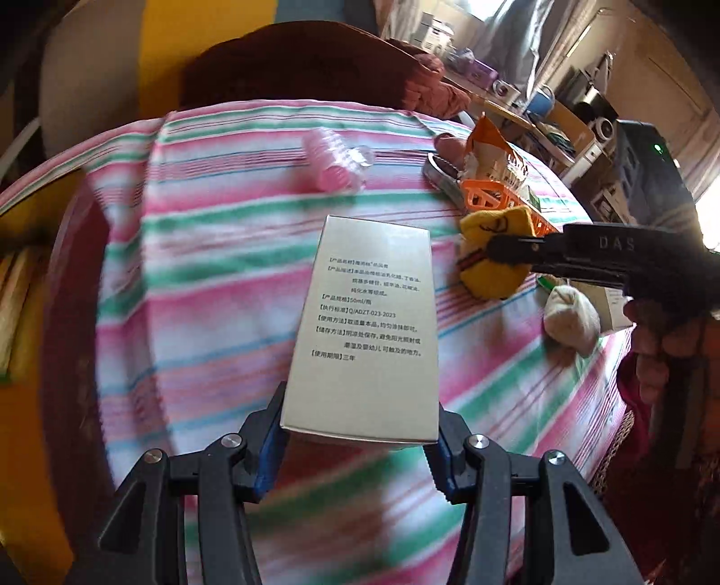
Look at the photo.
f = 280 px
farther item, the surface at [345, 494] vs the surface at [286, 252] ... the surface at [286, 252]
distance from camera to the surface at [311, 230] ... 7 inches
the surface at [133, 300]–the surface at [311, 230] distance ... 5 inches
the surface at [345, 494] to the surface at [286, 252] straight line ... 6 inches
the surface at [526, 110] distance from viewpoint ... 43 inches
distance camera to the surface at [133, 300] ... 5 inches
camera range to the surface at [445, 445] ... 3 inches
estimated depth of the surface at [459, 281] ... 8 inches
